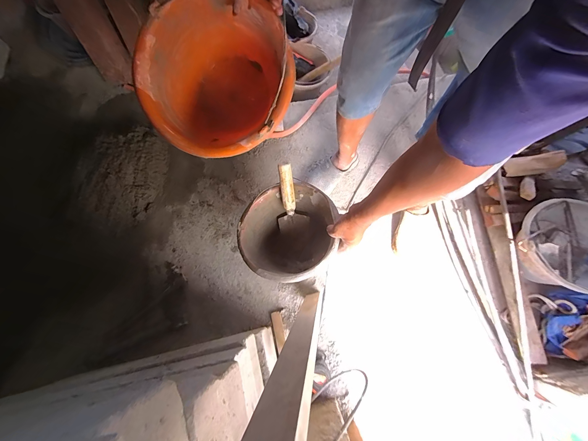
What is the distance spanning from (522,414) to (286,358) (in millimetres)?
816

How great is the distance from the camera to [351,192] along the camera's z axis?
0.93m

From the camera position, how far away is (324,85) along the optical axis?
3.972 ft

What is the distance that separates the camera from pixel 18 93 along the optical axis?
1157 mm

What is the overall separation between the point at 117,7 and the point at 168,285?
108.7cm

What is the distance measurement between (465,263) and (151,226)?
1066 mm

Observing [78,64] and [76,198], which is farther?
[78,64]

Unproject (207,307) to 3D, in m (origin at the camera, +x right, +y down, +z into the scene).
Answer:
(-0.275, 0.278, 0.826)

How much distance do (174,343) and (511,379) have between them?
0.97 metres

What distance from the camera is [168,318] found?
79.3 cm

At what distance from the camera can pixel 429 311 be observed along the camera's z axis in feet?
3.08

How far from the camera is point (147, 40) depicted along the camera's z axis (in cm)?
40.7

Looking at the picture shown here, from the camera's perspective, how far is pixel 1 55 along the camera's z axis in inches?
44.25

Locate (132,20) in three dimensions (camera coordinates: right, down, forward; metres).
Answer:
(-0.663, -0.820, 1.064)

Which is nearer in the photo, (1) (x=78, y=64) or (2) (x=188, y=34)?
(2) (x=188, y=34)

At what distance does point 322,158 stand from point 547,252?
70.7 cm

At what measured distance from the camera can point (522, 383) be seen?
712mm

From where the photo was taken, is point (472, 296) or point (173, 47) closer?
point (173, 47)

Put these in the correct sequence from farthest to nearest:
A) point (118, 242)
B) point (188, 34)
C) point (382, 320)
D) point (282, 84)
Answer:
point (382, 320)
point (118, 242)
point (188, 34)
point (282, 84)

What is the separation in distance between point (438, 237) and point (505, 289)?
0.758 feet

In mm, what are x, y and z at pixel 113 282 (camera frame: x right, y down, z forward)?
(-645, 222, 927)

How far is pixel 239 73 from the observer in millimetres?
566

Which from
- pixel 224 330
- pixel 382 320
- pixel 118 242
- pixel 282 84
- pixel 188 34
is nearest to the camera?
pixel 282 84
